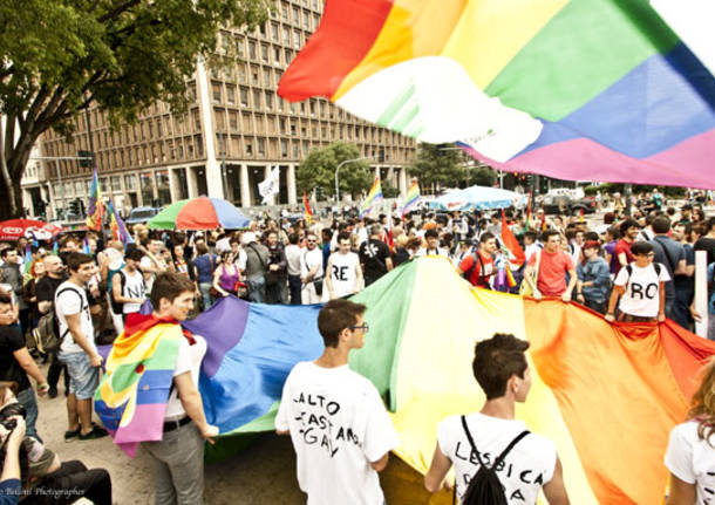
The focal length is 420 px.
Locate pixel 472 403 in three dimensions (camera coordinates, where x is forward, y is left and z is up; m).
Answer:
(3.35, -0.93, -1.22)

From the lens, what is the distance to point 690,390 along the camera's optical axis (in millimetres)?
3490

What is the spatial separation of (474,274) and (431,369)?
10.1 feet

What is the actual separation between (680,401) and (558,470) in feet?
7.88

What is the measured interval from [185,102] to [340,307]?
1434 cm

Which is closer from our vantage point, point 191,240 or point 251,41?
point 191,240

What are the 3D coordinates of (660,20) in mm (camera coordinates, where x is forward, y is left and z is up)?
(1563, -1141, 874)

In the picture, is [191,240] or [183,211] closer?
[183,211]

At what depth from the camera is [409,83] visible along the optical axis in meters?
2.20

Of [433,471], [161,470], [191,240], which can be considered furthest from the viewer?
[191,240]

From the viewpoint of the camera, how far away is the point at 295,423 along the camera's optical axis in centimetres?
237

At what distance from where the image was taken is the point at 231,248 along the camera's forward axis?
836 centimetres

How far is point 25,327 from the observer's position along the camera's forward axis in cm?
764

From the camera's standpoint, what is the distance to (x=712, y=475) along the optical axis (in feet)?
5.65

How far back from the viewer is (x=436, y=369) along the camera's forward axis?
11.6 ft

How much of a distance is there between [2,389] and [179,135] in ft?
190

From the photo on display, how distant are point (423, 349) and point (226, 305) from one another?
244cm

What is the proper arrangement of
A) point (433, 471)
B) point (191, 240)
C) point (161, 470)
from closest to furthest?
point (433, 471) < point (161, 470) < point (191, 240)

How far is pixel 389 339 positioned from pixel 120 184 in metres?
69.1

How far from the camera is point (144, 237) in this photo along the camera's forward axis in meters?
7.75

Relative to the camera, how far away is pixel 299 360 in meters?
4.31

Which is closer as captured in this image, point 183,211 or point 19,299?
point 19,299

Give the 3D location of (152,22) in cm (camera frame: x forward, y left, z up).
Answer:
(1177, 580, 651)
